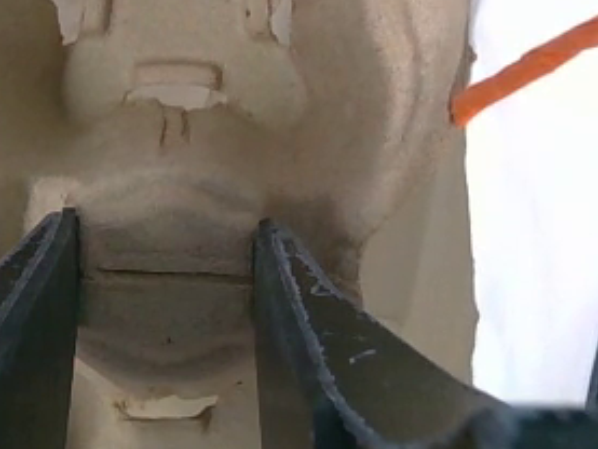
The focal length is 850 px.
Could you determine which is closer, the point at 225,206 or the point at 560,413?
the point at 560,413

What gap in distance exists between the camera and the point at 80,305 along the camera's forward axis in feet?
0.479

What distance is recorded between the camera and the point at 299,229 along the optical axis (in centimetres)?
15.3

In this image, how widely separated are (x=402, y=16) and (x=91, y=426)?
0.100 metres

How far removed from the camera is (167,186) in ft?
0.481

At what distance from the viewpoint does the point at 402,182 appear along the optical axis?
0.485 ft

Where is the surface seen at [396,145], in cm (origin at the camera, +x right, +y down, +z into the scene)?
(1.6, -1.4, 14.6)

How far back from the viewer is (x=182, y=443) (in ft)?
0.564

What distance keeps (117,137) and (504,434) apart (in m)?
0.134

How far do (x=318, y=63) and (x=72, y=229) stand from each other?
0.062 meters

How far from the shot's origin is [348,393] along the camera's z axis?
0.079 m

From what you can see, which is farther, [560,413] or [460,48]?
[460,48]

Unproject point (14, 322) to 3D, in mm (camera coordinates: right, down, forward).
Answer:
(-32, 11, 94)

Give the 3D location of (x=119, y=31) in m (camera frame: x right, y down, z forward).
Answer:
(-0.038, -0.042, 0.176)

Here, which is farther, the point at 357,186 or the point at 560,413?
the point at 357,186

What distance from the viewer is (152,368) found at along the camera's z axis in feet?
0.493

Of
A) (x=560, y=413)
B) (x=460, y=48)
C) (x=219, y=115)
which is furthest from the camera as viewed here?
(x=219, y=115)

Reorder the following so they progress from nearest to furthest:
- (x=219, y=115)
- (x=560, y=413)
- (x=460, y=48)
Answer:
(x=560, y=413)
(x=460, y=48)
(x=219, y=115)

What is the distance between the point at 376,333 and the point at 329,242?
0.178 ft

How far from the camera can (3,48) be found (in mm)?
154

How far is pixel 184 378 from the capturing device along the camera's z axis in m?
0.152

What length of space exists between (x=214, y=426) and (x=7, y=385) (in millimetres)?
88

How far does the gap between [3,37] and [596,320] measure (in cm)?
30.9
